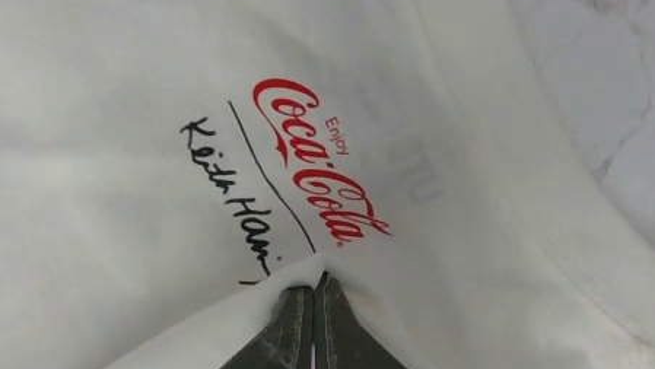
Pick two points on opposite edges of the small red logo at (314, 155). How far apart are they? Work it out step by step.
Real span ≈ 5.9 cm
Opposite edges: (272, 79), (360, 238)
Span in the image = √((360 − 272)² + (238 − 79)²) = 182 px
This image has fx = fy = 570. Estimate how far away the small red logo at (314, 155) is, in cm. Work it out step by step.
Depth = focal length × real span ÷ span in the image = 570 × 5.9 ÷ 182 = 18.5 cm
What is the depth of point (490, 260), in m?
0.186
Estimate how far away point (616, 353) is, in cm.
18.5
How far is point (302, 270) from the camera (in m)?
0.196
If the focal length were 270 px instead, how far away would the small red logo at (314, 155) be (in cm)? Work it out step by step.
Depth = focal length × real span ÷ span in the image = 270 × 5.9 ÷ 182 = 8.8 cm
